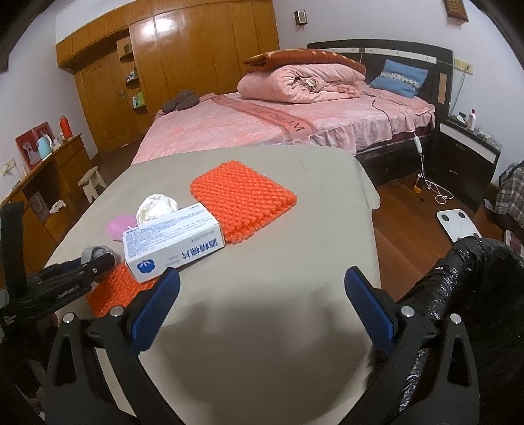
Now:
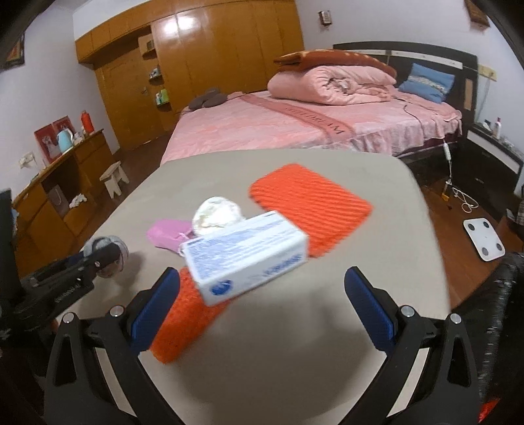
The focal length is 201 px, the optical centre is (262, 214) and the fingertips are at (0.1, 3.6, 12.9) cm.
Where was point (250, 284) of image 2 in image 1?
[172, 265]
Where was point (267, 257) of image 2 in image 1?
[180, 240]
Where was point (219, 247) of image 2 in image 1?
[147, 233]
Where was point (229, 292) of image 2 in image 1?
[154, 271]
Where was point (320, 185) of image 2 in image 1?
[249, 178]
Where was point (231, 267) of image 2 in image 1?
[152, 248]
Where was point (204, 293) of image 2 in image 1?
[133, 270]
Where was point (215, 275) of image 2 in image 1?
[139, 255]
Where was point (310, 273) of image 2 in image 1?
[227, 257]
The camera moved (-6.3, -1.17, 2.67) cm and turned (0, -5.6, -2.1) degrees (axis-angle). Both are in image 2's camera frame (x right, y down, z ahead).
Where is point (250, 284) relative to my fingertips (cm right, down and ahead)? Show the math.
Match in image 1: (172, 265)
Lens distortion: too large to triangulate
Estimated depth ~ 16.1 cm
Right of the camera ~ -1.0 cm
Down from the camera ~ 5.9 cm
From the fingertips = (right, down, depth) - fingertips = (-1.0, 5.9, 16.1) - (0.1, 3.6, 12.9) = (-1.1, 2.3, 3.2) cm
If I closed now, would that point be between the fingertips? no
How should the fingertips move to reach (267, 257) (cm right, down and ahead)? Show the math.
Match in image 1: (180, 240)
Lens distortion: too large to triangulate
Estimated depth ~ 15.5 cm
Right of the camera = (x - centre x) * depth / focal length = (267 - 262) * 15.5 / 201 = 0.4 cm
Down from the camera = (y - centre y) * depth / focal length = (257 - 214) * 15.5 / 201 = 3.3 cm
From the fingertips = (right, down, depth) - fingertips = (0.4, 3.3, 15.5) - (0.1, 3.6, 12.9) = (0.3, -0.3, 2.6) cm
If I closed now, would that point be between the fingertips? no
